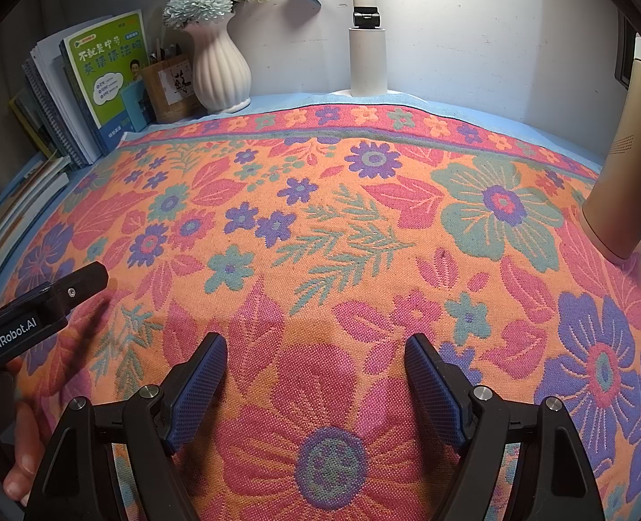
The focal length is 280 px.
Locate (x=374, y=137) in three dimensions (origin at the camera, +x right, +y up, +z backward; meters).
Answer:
(0.051, 0.115, -0.237)

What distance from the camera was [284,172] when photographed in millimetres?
220

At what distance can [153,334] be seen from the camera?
133mm

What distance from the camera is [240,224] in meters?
0.184

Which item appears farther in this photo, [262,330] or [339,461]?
[262,330]

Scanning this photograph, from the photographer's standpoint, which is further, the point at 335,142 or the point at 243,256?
the point at 335,142

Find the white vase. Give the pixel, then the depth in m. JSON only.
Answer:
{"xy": [222, 68], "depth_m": 0.307}

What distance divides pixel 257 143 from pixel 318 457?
0.891 feet

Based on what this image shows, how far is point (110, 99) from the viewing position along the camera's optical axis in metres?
0.317

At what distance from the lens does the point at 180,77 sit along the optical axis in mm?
352

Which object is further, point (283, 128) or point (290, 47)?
point (290, 47)

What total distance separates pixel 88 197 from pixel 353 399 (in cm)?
36.2

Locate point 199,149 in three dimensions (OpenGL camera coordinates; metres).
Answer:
(-0.137, 0.127, -0.274)

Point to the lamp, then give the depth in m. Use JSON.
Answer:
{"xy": [368, 31], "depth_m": 0.238}

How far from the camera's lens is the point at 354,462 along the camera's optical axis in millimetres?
89

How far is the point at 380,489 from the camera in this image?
80mm

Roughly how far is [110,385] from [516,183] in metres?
0.335

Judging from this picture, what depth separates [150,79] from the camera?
1.072ft

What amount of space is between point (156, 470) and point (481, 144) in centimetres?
31.8
